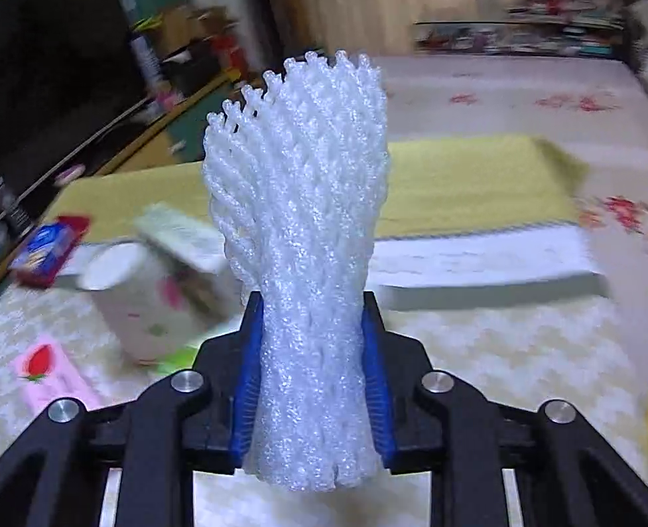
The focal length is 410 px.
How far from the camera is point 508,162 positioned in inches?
13.86

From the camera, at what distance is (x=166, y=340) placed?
293 millimetres

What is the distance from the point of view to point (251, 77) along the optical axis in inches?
89.65

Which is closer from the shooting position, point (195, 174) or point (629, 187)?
point (195, 174)

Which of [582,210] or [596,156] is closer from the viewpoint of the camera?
[582,210]

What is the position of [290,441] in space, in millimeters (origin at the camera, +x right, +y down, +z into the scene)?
(-8, 44, 94)

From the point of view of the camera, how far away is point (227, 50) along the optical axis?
6.890ft

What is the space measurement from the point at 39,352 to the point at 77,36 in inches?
73.78

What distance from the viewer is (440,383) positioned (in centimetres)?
7.9

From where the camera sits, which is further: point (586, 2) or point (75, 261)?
point (586, 2)

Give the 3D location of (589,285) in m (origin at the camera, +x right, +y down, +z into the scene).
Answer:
(0.197, 0.023, 0.258)

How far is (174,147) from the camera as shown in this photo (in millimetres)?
1840

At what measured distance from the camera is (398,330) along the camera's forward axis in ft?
0.917

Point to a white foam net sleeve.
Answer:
(304, 195)

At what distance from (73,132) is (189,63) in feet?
2.357

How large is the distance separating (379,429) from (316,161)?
0.079 metres

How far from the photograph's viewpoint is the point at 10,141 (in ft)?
4.238

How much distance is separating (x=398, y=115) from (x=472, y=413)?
68.01 inches
